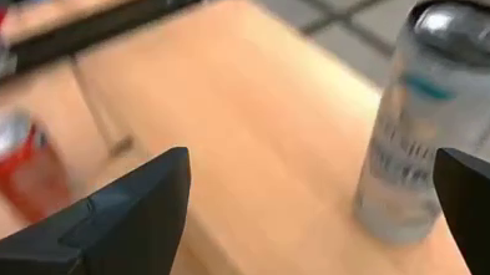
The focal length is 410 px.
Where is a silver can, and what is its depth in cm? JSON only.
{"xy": [465, 42], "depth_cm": 17.8}
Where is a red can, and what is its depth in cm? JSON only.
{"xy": [10, 153], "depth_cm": 34.6}
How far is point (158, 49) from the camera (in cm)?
40.8
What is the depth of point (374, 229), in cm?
27.0
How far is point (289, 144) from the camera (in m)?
0.325
